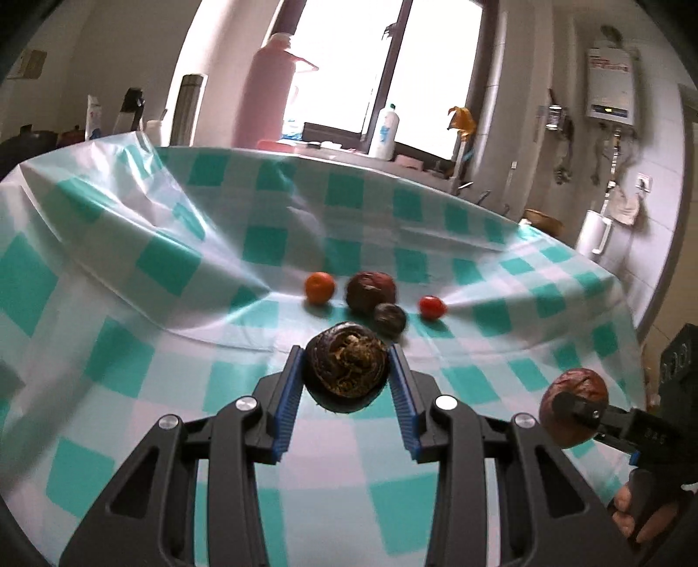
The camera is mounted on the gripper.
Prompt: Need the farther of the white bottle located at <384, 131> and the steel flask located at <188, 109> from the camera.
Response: The white bottle

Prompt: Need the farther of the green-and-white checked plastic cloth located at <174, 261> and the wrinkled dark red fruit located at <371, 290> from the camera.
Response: The wrinkled dark red fruit

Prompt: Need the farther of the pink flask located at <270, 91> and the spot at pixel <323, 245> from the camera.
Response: The pink flask located at <270, 91>

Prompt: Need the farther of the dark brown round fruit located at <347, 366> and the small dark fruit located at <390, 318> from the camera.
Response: The small dark fruit

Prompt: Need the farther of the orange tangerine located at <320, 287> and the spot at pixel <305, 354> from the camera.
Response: The orange tangerine located at <320, 287>

